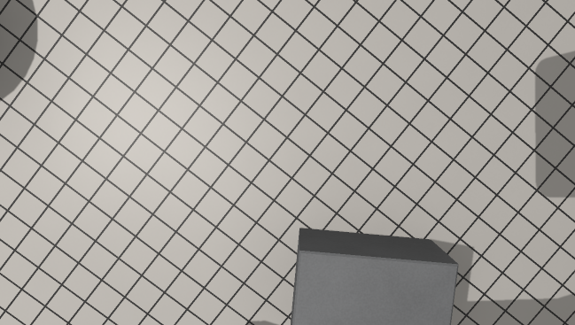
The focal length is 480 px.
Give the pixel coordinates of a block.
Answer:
[369,305]

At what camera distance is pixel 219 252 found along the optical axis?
8.22 inches

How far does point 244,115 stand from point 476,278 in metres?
0.123

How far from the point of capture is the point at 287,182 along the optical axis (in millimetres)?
206

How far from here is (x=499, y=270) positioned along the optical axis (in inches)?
8.13

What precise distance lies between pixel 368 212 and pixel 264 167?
49 mm

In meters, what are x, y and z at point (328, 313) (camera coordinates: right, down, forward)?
(0.015, 0.054, 0.171)

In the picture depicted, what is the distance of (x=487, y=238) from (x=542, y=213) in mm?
26

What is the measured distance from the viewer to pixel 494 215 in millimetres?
204

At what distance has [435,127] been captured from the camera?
202 mm

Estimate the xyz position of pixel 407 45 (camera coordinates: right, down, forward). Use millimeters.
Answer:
(50, -49, 200)

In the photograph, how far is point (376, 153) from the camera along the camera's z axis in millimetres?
204

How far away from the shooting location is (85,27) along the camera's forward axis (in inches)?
7.97

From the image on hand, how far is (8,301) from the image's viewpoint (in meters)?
0.213
